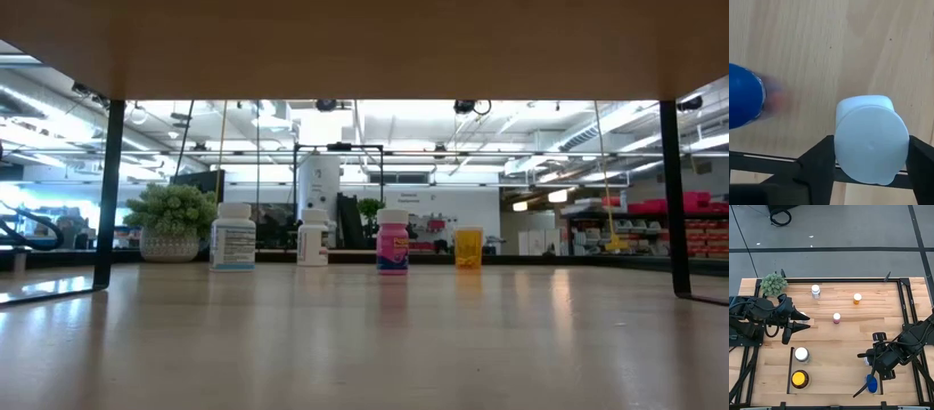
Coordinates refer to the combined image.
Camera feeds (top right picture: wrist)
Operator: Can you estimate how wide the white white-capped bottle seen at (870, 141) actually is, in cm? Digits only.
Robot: 3.7
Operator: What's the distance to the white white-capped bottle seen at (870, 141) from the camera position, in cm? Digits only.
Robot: 9.5
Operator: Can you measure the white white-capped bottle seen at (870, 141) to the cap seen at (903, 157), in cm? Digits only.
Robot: 1.9
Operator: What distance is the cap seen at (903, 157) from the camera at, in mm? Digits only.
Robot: 97
